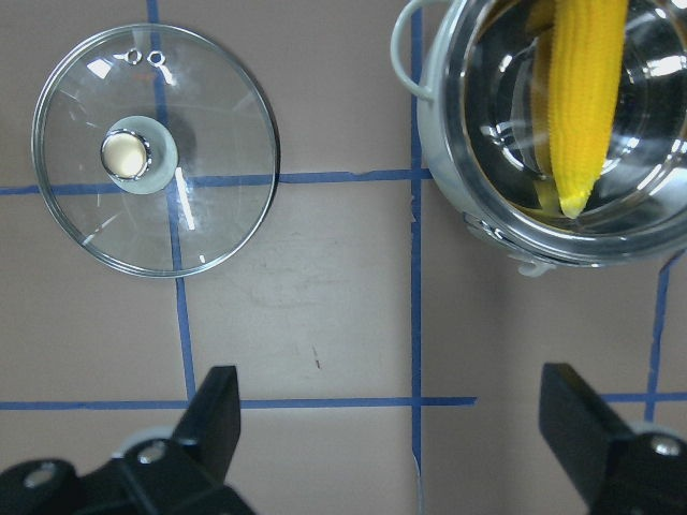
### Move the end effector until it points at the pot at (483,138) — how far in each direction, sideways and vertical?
9.2 cm right; 8.0 cm up

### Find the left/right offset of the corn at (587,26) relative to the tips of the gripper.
14.8 cm right

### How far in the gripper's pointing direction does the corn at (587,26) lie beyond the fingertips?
approx. 23.3 cm

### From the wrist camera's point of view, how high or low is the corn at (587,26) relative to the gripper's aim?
15.6 cm up

